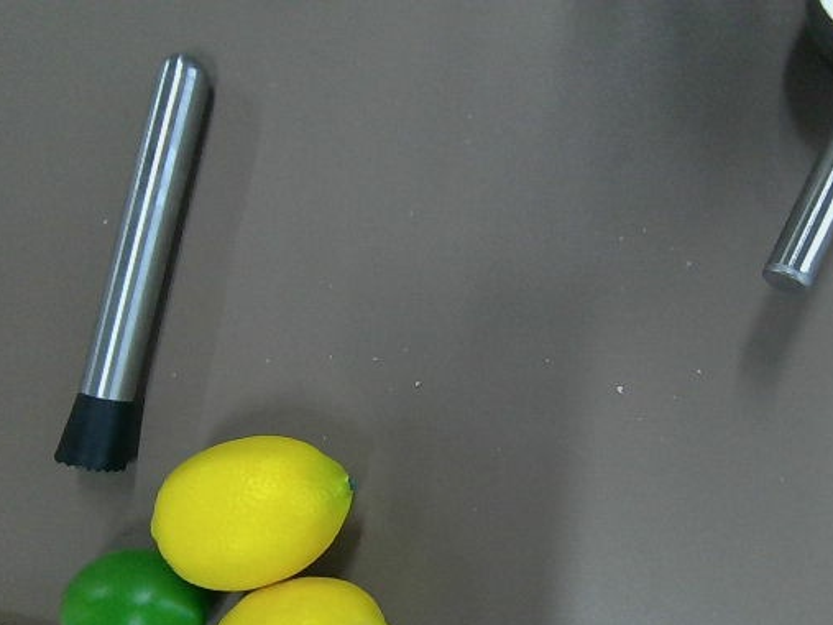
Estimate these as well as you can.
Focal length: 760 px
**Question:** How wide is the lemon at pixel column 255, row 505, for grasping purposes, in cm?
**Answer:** About 8.4 centimeters.

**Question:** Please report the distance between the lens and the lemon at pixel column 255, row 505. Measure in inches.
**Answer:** Its depth is about 12.6 inches.

